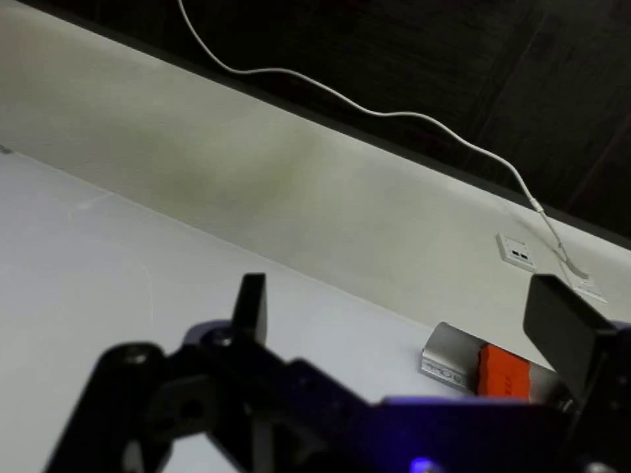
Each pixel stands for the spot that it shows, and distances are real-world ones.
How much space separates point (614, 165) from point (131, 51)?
4.371 ft

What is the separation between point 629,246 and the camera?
1385mm

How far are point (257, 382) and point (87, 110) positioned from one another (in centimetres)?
94.1

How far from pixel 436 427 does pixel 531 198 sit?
1.307 metres

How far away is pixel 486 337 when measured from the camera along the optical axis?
2.326 ft

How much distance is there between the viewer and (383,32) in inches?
50.24

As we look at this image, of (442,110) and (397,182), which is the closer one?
(397,182)

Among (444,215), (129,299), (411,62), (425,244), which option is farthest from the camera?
(411,62)

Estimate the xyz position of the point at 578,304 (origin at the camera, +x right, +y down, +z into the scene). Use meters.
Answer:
(0.072, 0.019, 0.135)

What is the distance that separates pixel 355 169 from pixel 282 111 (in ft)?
1.050

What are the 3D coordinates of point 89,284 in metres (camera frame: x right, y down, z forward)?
(-0.248, 0.052, 0.524)

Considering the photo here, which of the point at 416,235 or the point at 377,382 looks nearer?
the point at 377,382

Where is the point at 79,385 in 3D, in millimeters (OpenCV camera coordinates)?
(-206, 130, 416)

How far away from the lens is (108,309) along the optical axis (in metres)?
0.505

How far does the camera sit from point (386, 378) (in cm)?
56.0

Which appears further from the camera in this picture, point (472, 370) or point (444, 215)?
point (444, 215)

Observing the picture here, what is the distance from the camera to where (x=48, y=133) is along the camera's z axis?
30.48 inches

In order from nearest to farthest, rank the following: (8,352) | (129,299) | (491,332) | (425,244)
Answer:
(8,352) → (129,299) → (491,332) → (425,244)

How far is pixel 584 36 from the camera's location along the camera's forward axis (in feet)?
3.925

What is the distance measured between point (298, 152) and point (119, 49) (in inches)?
23.98

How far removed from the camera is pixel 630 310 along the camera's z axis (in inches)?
38.05

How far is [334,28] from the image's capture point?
1.291m

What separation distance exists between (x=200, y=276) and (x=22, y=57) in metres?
0.753
